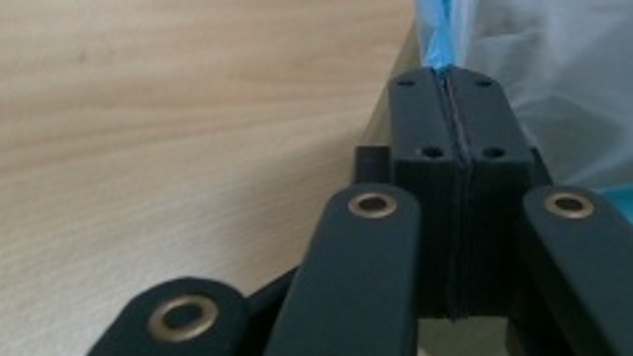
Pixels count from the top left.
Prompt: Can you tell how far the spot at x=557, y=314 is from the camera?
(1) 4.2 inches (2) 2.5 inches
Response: 2

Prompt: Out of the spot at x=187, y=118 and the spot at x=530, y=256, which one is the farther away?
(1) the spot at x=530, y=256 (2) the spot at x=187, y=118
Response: 2

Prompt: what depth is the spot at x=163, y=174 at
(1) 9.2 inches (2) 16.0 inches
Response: 1

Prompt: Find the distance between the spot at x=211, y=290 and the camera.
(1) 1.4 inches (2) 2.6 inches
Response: 2

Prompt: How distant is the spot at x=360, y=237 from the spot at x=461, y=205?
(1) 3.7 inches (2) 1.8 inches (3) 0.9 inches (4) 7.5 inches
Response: 3

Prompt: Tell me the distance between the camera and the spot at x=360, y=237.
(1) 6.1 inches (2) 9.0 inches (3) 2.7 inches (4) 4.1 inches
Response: 3

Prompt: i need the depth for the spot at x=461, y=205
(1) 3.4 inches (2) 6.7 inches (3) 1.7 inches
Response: 1

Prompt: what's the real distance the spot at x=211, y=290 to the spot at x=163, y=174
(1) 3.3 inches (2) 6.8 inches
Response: 2

